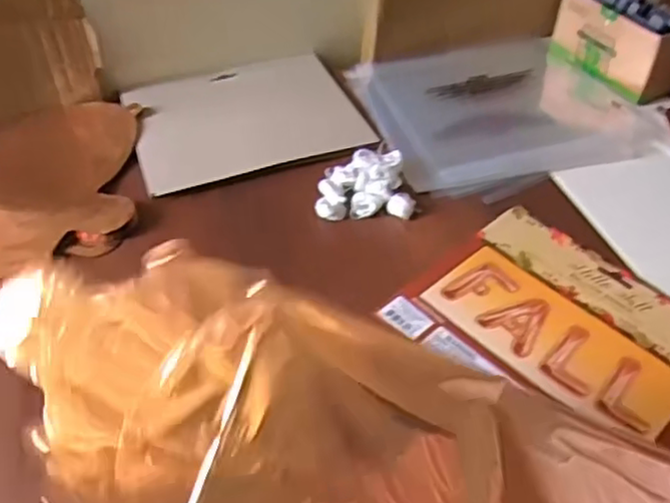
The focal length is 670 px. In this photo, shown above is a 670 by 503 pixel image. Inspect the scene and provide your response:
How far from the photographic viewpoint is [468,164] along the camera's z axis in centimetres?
56.2

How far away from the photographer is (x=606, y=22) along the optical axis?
0.616m

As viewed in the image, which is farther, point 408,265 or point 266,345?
point 408,265

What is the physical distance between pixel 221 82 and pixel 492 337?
380 millimetres

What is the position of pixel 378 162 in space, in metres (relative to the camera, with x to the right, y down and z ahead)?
(0.035, -0.072, 0.542)

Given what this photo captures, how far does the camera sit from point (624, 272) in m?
0.474

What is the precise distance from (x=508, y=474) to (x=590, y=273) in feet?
0.851

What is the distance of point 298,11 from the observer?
679 millimetres

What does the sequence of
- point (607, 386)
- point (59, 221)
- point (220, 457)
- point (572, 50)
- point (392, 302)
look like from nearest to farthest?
1. point (220, 457)
2. point (607, 386)
3. point (392, 302)
4. point (59, 221)
5. point (572, 50)

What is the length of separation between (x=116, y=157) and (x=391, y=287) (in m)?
0.268

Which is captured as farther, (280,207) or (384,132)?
(384,132)

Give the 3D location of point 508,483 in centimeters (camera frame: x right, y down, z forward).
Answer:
(6.7, 8.9, 25.3)

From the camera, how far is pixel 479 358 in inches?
16.70

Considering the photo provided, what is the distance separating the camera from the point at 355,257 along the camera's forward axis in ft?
1.590

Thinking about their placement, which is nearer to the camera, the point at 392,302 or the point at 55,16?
the point at 392,302

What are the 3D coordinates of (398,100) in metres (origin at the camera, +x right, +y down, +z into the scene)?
(0.061, -0.145, 0.639)

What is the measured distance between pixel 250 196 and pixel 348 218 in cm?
8.1

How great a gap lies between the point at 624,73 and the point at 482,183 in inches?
8.13

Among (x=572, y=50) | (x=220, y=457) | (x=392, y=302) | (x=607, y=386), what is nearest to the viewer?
(x=220, y=457)

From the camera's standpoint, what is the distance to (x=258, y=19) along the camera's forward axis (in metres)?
0.686

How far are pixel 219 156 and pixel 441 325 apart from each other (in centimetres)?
24.6

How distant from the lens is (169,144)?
58.1 cm

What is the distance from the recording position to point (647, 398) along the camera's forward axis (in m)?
0.400
